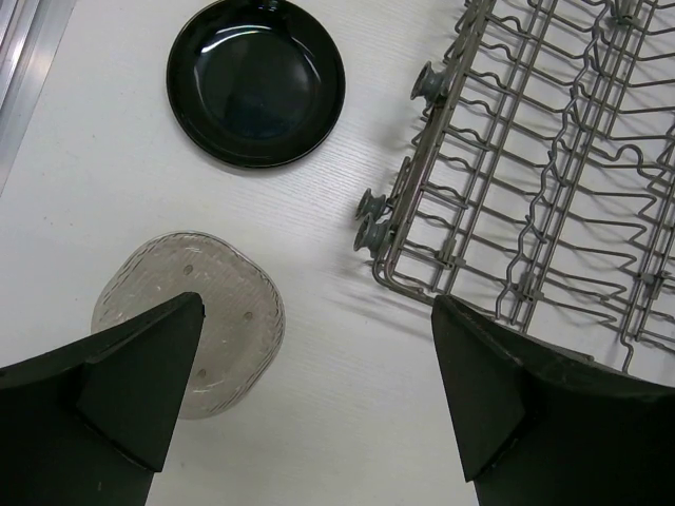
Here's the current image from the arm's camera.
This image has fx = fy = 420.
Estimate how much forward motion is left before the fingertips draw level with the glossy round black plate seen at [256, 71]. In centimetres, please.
It's 28.0 centimetres.
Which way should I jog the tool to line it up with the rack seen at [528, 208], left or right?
I'd say right.
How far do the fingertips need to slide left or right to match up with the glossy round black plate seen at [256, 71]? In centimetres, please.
Best guess: 6.2 centimetres left.
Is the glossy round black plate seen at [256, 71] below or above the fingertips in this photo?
The glossy round black plate seen at [256, 71] appears above the fingertips in the photo.
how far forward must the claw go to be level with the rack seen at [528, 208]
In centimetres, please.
Approximately 20.8 centimetres.
